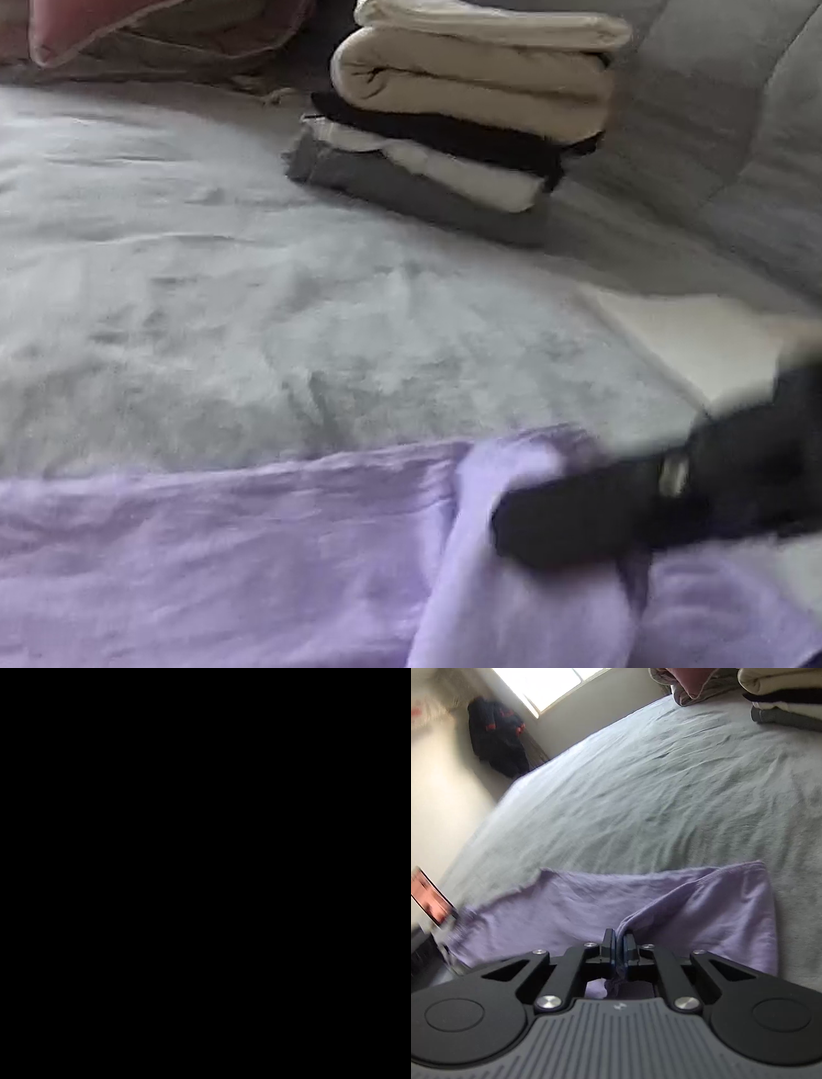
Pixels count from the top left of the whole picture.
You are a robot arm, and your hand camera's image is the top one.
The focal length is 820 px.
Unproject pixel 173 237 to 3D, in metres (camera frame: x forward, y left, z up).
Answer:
(0.445, 0.132, 0.058)

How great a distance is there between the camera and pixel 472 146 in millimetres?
579

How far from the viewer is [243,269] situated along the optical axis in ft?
1.378

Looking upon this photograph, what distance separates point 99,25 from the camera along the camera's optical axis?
2.681 feet

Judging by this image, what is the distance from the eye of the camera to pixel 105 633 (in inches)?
6.33

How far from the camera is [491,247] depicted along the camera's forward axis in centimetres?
58.5

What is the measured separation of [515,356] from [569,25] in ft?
0.887

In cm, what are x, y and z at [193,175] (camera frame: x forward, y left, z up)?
(58.0, 15.8, 12.1)

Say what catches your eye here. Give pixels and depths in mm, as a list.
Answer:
- grey bed cover (52, 300): 328 mm
- purple garment (30, 628): 156 mm
- grey quilted headboard (820, 25): 706 mm

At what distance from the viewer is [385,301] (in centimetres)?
42.1

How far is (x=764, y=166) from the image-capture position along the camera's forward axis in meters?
0.741

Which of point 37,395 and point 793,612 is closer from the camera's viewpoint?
point 793,612

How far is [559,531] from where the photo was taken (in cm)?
15.1

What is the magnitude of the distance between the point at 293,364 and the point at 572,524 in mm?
186

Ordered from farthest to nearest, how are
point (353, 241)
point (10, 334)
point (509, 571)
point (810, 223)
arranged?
point (810, 223)
point (353, 241)
point (10, 334)
point (509, 571)

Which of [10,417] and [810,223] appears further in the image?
[810,223]

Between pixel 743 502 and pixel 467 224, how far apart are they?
491 mm

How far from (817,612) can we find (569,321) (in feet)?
0.824
